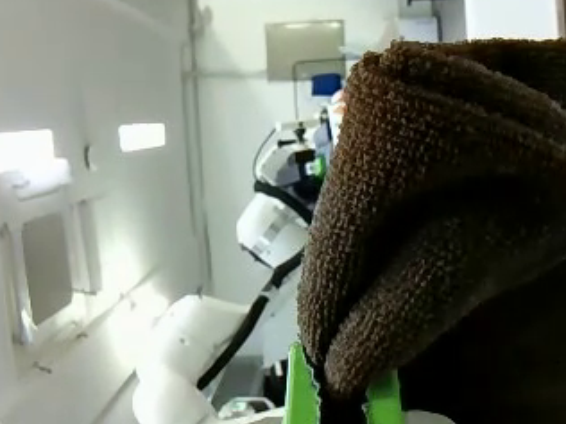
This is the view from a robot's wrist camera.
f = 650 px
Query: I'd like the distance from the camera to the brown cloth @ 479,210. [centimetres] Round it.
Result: 12 centimetres.
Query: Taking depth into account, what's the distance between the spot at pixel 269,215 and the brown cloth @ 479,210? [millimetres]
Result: 1005 millimetres.
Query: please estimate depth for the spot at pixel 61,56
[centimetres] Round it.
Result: 343 centimetres.
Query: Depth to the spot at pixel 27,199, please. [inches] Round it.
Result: 118 inches.
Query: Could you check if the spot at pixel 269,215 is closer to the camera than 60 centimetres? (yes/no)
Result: No.
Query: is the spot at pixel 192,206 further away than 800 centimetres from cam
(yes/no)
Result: No.
